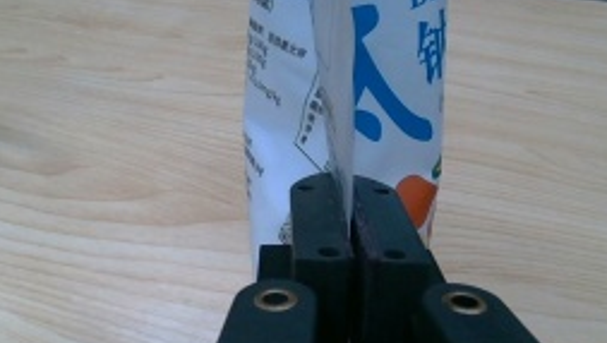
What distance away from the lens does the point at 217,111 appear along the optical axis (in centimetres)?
30.3

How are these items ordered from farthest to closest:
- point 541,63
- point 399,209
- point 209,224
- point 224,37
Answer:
1. point 224,37
2. point 541,63
3. point 209,224
4. point 399,209

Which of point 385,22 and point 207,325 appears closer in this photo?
point 385,22

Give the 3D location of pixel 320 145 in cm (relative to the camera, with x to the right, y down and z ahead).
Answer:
(0.4, -0.6, 12.9)

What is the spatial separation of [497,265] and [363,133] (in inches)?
4.79

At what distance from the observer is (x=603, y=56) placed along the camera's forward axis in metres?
0.350

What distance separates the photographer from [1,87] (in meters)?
0.332

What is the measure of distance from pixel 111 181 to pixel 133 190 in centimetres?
1.4

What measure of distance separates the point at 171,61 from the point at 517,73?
225mm

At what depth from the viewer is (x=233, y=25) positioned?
0.402 metres

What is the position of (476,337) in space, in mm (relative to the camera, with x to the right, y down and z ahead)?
(22, 21, 64)

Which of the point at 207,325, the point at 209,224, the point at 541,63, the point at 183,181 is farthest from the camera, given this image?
the point at 541,63

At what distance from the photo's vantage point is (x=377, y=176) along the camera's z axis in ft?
0.396

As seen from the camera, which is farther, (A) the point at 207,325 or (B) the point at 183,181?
(B) the point at 183,181

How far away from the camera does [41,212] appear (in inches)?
9.31

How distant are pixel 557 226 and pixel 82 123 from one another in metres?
0.251

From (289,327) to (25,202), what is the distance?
22.0cm

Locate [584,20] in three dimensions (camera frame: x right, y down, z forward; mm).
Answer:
(209, -112, 396)

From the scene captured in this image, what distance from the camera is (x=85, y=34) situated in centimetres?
39.4

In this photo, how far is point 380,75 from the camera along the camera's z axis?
0.109 metres

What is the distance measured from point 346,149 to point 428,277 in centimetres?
2.8

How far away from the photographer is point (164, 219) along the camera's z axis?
0.231 metres

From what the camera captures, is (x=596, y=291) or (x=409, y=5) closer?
(x=409, y=5)
